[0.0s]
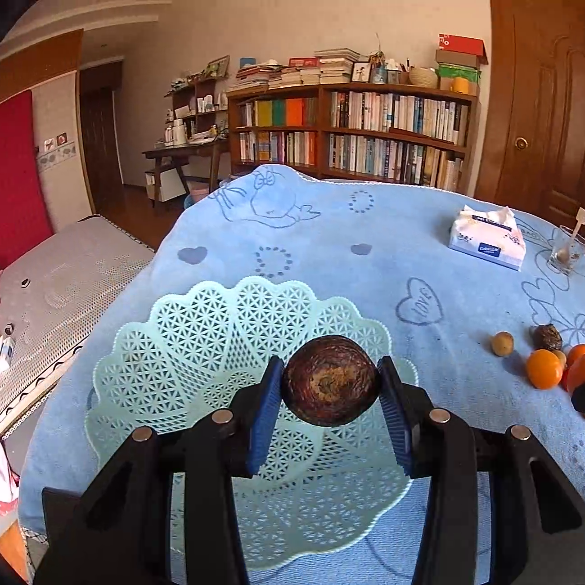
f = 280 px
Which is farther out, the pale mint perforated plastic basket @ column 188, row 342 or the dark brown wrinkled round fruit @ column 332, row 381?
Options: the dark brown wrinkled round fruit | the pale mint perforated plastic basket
the pale mint perforated plastic basket
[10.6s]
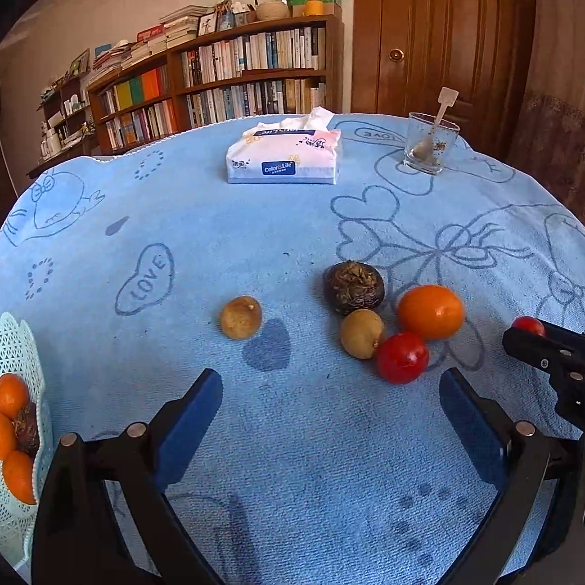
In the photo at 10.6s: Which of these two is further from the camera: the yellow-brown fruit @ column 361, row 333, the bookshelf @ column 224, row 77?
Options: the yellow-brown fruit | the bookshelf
the bookshelf
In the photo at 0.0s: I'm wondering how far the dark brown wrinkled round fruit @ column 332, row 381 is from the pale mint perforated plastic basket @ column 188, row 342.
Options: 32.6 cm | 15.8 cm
15.8 cm
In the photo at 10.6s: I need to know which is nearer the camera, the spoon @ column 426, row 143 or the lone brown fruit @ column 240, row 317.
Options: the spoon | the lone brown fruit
the lone brown fruit
